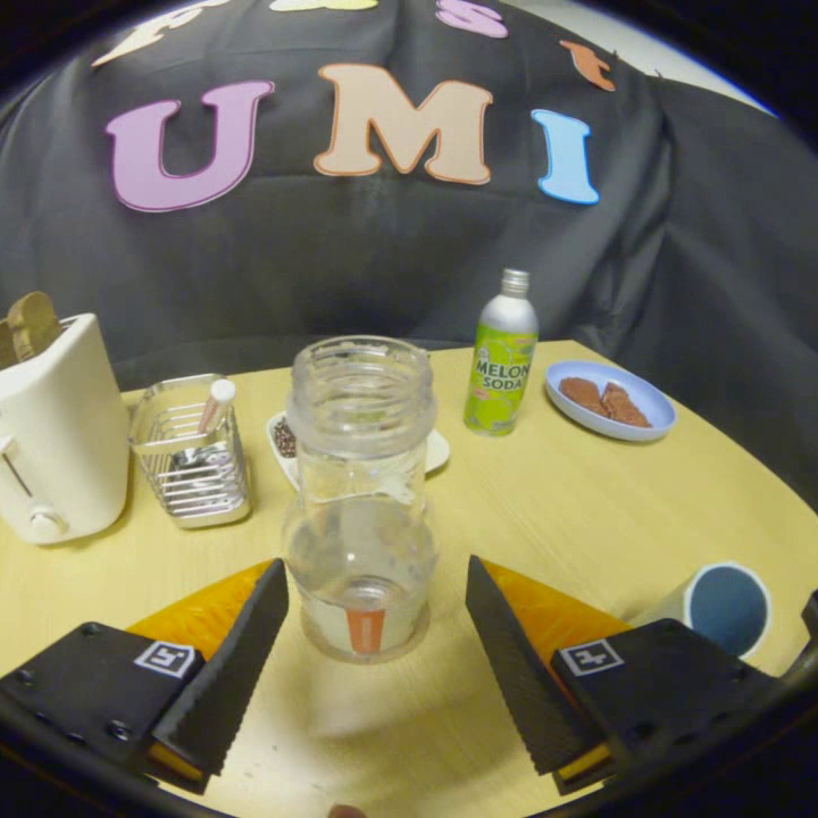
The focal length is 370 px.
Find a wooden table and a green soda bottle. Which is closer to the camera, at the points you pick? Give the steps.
Wooden table: pixel (597, 511), depth ≈ 27.8 cm
Green soda bottle: pixel (502, 358), depth ≈ 33.8 cm
Depths: 27.8 < 33.8
Closer to the camera: wooden table
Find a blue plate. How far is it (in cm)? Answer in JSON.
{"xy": [610, 400], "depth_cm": 42.8}
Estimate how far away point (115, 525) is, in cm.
25.3
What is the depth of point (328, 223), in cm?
51.0
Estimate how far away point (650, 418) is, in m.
0.416
